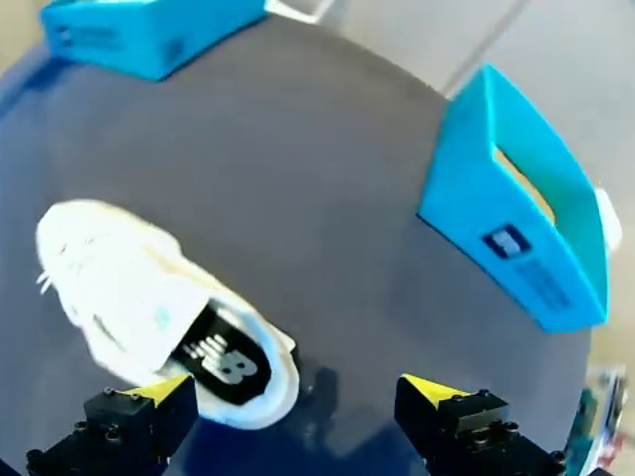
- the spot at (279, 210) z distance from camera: 29.9 centimetres
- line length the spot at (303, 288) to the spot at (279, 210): 8.8 centimetres
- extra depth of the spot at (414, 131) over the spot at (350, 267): 11.3 centimetres
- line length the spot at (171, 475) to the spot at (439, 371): 32.5 centimetres
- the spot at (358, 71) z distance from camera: 43.5 centimetres
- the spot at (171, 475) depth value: 17.4 centimetres
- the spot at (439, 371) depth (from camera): 28.9 centimetres
